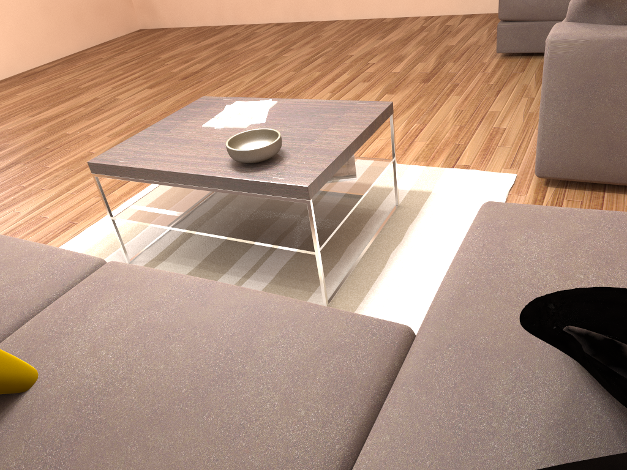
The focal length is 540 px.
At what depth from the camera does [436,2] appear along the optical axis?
6452 mm

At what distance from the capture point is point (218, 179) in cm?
207

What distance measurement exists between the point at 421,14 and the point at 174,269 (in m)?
5.31

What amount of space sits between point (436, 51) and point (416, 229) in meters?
3.20

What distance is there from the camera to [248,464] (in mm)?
974

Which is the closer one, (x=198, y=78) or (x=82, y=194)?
(x=82, y=194)

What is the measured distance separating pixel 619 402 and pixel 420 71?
417cm

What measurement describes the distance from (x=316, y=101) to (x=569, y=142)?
121 centimetres

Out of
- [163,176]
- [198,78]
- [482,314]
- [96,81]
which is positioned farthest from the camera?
[96,81]

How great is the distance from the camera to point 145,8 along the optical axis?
27.7 ft

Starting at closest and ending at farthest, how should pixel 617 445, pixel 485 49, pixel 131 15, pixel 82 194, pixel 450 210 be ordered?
pixel 617 445
pixel 450 210
pixel 82 194
pixel 485 49
pixel 131 15

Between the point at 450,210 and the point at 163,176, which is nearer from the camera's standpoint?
the point at 163,176

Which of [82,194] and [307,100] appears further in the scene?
[82,194]

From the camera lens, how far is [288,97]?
4.61m

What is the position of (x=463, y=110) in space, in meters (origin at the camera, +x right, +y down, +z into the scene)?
(1.05, -0.87, 3.81)

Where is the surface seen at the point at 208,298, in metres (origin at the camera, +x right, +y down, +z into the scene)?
(-0.27, 0.16, 1.41)

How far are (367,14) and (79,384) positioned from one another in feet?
21.8

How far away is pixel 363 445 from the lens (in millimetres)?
1017

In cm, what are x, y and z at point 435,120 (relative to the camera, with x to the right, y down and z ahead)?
(84, -78, 372)

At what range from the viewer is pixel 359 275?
7.66ft

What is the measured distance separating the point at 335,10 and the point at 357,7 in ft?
1.02

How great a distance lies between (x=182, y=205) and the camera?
255 cm

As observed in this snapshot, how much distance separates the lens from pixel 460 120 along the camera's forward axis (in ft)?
12.0
